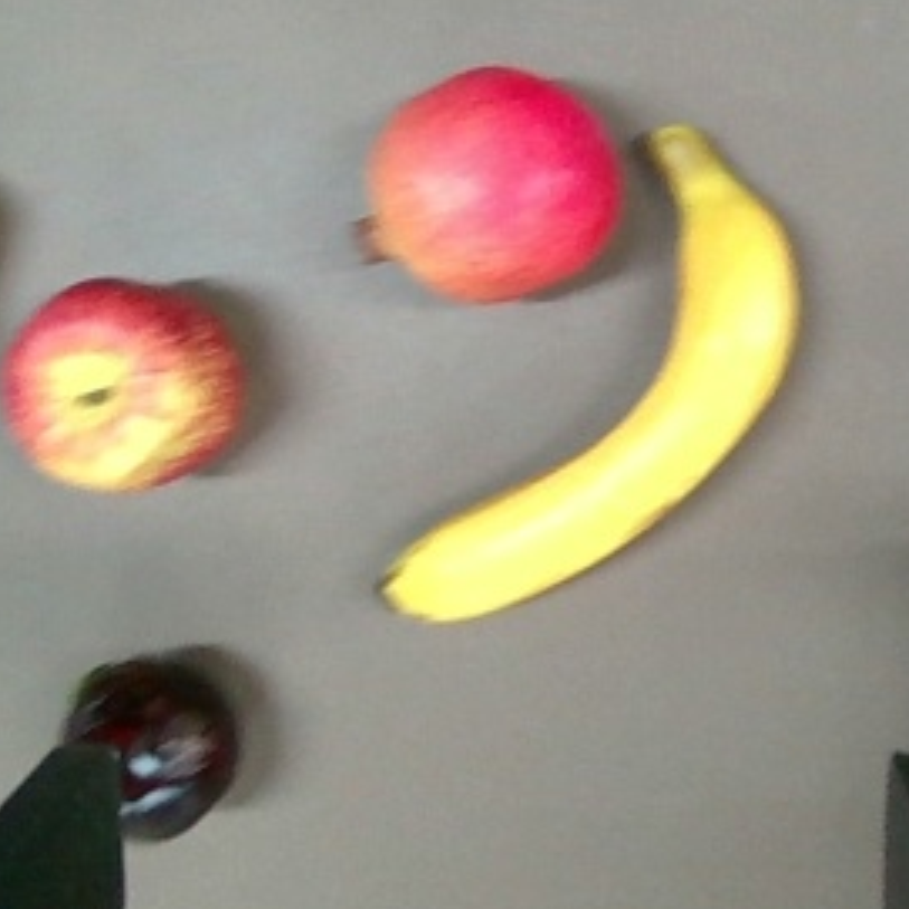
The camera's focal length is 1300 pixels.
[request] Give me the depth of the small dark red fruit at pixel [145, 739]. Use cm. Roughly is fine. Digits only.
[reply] 43
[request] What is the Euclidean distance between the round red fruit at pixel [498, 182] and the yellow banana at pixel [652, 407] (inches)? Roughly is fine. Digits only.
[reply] 4
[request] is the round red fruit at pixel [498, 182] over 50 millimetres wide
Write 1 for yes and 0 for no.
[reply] 1
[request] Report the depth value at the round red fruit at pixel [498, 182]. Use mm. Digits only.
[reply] 391
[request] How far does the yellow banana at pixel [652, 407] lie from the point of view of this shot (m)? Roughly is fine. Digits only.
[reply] 0.43
